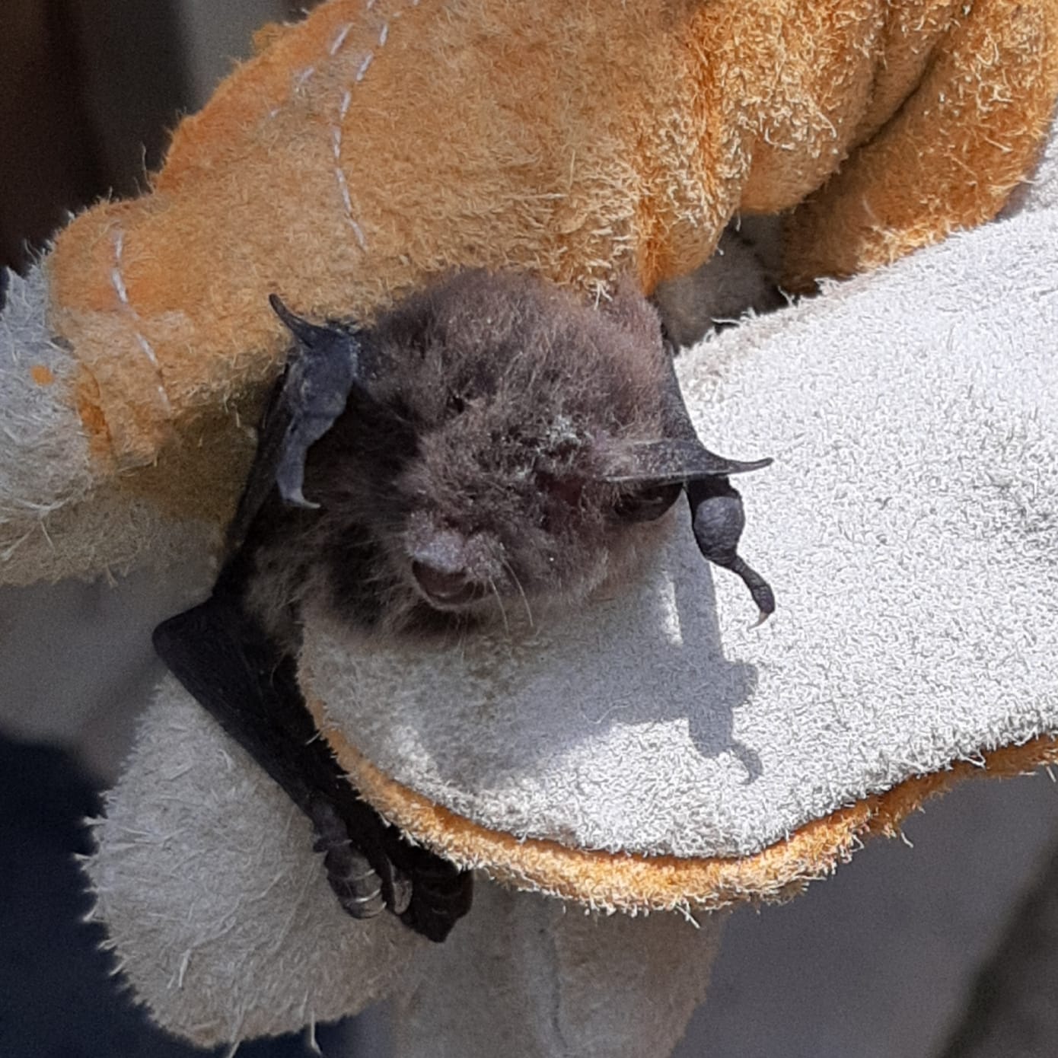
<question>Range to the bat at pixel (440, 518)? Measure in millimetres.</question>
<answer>around 129 mm</answer>
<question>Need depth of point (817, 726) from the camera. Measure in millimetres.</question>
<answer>around 130 mm</answer>
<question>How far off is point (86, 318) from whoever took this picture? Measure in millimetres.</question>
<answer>around 124 mm</answer>
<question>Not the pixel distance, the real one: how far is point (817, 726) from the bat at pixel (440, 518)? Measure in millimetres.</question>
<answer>around 34 mm</answer>
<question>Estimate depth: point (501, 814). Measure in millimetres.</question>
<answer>around 131 mm</answer>
